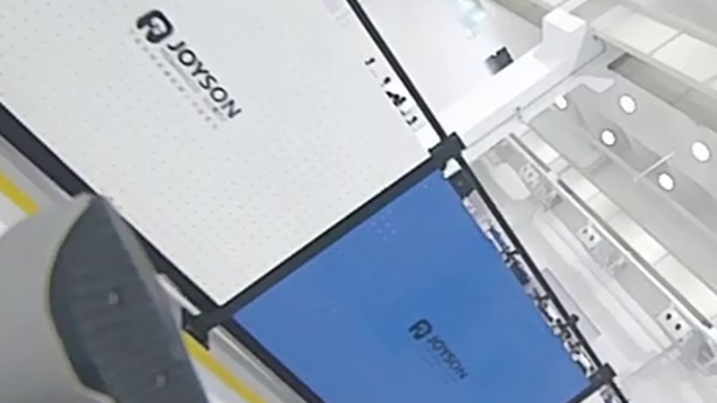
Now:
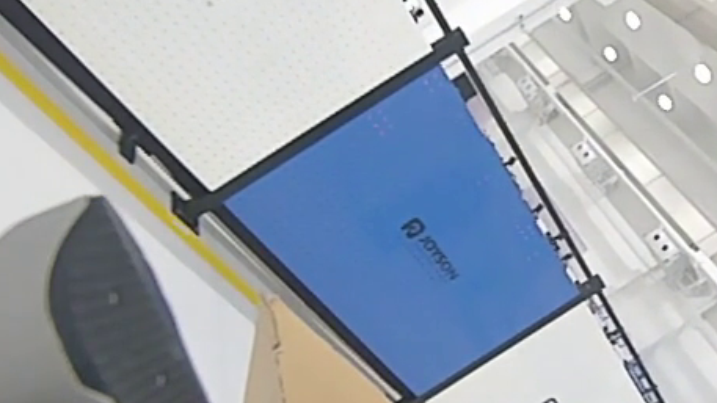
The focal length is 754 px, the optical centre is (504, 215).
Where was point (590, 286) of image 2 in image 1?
[601, 375]
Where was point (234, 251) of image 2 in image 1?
[244, 363]
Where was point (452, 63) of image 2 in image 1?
[449, 165]
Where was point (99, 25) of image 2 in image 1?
[110, 152]
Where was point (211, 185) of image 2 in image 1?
[219, 300]
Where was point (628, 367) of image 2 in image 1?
out of view
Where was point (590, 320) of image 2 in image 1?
out of view
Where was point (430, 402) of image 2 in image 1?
out of view
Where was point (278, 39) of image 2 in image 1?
[281, 154]
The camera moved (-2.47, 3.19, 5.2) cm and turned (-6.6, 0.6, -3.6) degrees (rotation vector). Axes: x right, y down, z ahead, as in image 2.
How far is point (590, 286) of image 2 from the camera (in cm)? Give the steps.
Match in image 1: (601, 375)
Lens distortion: small
Without the rotation = (601, 375) rotated by (6.6, -0.6, 3.6) degrees = (584, 291)
Parallax in x = 584 - 590 = -6 px, too small to triangulate
Estimated depth ≈ 353.3 cm
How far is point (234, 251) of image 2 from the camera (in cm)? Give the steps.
Match in image 1: (244, 363)
Lens distortion: small
Without the rotation = (244, 363) rotated by (6.6, -0.6, 3.6) degrees = (233, 258)
Parallax in y = 258 - 251 = 7 px, too small to triangulate
Estimated depth ≈ 287.8 cm
